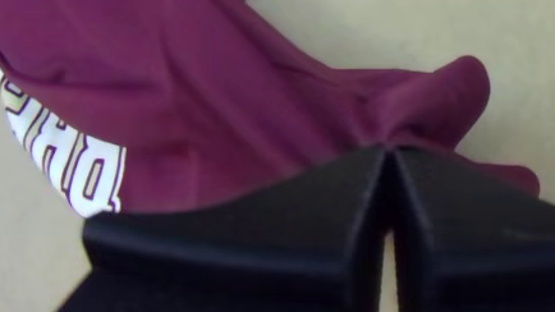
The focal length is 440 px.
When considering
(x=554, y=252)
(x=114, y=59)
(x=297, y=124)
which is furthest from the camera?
(x=114, y=59)

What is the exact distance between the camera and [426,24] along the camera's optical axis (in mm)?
224

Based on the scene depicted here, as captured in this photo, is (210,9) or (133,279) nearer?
(133,279)

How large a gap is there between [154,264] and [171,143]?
183 millimetres

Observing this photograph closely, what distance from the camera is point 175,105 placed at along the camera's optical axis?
0.723 ft

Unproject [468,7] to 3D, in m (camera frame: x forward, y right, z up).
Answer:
(0.220, 0.107, 0.082)

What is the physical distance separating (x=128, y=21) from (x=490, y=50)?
0.672 feet

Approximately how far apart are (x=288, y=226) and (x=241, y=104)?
0.16 meters

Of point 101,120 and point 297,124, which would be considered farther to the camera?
point 101,120

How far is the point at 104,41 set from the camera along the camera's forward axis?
0.24m

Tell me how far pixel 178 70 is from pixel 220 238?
182 mm

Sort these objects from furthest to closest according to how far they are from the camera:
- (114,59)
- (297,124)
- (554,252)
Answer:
(114,59)
(297,124)
(554,252)

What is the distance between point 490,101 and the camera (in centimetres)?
21.1

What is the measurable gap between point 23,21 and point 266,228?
26.9cm

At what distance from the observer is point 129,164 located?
0.773 ft

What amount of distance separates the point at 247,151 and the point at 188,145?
3.4 centimetres

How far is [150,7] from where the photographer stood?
229 mm

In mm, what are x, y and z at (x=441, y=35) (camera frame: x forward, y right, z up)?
(221, 89, 65)

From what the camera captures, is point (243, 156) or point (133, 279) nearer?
point (133, 279)

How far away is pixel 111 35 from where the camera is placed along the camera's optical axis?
237 mm

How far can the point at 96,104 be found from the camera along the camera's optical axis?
0.24m

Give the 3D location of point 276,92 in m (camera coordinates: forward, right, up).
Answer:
(0.209, 0.000, 0.030)

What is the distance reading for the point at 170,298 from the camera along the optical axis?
50 millimetres
